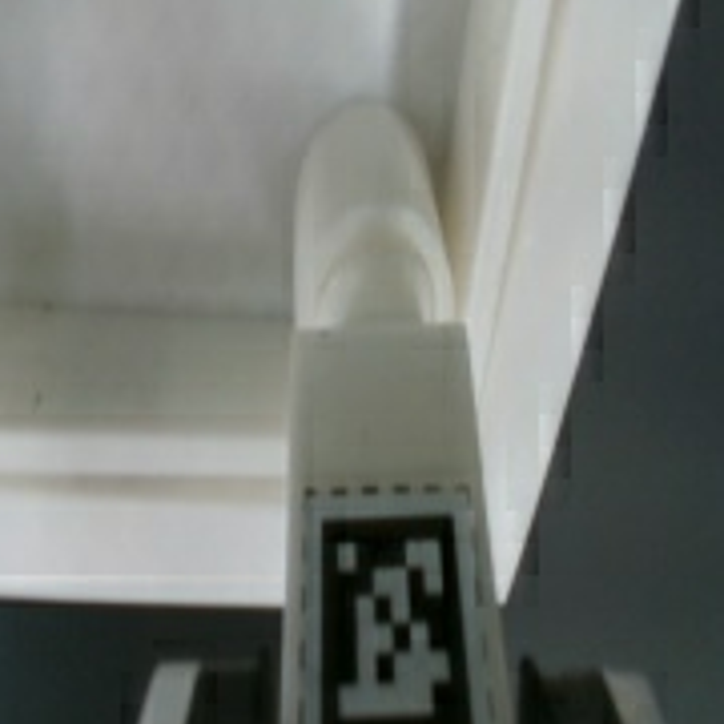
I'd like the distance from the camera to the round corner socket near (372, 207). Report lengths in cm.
Roughly 11.3cm.
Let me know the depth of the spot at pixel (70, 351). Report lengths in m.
Around 0.145m.
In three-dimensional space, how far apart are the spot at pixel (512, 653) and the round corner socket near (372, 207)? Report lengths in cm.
Approximately 14.9cm.
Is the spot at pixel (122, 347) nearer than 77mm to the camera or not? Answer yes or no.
no
